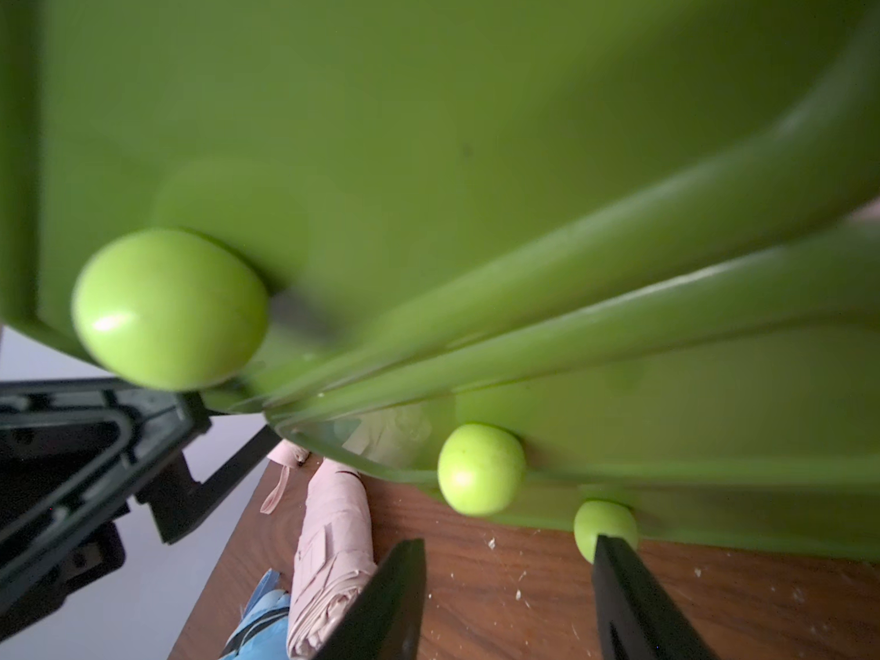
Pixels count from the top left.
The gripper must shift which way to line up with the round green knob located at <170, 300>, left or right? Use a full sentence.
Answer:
The lateral correction needed for the round green knob located at <170, 300> is to the left.
